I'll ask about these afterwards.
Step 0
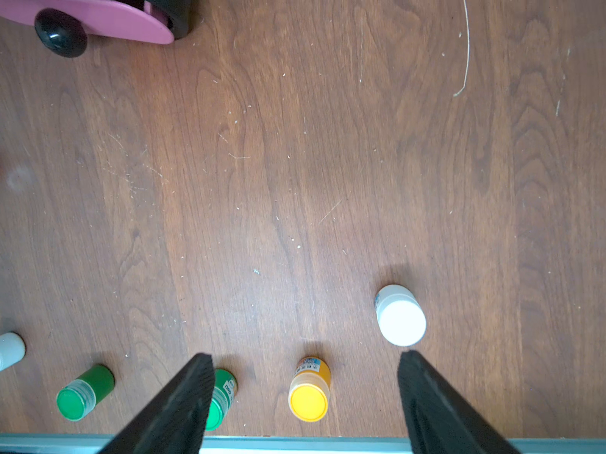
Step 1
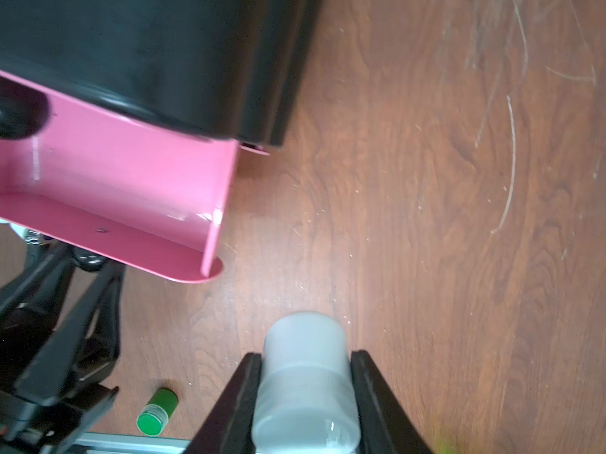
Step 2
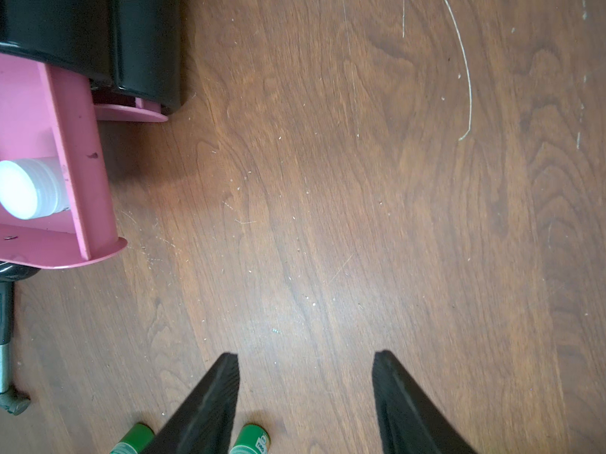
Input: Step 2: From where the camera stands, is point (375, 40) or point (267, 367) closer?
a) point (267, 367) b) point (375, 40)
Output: b
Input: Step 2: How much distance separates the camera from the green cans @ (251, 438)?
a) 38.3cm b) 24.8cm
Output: b
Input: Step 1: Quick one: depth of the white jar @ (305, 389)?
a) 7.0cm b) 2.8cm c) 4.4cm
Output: a
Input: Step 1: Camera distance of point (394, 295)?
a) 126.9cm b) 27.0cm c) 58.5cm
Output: b
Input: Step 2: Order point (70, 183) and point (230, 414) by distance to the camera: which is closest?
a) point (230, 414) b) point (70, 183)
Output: a
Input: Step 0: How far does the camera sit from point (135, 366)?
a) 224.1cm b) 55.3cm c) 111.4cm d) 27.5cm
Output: d
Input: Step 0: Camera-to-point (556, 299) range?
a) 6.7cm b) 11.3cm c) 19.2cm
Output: c
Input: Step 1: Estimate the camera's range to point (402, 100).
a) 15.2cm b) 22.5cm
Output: b
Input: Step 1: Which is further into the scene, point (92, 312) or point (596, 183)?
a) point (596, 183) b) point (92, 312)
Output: a
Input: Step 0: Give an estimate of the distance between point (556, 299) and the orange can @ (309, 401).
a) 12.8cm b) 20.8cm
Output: b
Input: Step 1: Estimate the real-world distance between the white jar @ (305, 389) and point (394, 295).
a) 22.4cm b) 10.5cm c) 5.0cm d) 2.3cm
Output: a
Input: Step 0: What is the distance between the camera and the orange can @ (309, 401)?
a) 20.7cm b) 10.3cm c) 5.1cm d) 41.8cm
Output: a
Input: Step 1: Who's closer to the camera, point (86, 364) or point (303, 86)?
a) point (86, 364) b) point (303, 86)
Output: a
